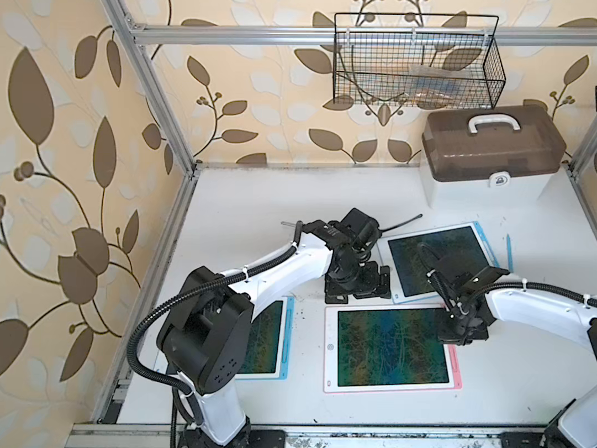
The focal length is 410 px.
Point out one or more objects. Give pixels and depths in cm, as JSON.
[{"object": "brown lid storage box", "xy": [471, 163], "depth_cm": 109.4}]
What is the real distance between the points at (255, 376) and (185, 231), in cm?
45.9
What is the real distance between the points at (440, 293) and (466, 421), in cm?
27.6
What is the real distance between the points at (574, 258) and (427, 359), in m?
0.472
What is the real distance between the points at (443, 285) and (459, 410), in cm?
28.5
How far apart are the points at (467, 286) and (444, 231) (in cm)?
41.7
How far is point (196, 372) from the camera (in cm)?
47.4
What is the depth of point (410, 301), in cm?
96.1
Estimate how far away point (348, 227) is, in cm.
72.6
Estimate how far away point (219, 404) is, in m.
0.568
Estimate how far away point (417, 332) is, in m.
0.903
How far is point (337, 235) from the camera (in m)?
0.665
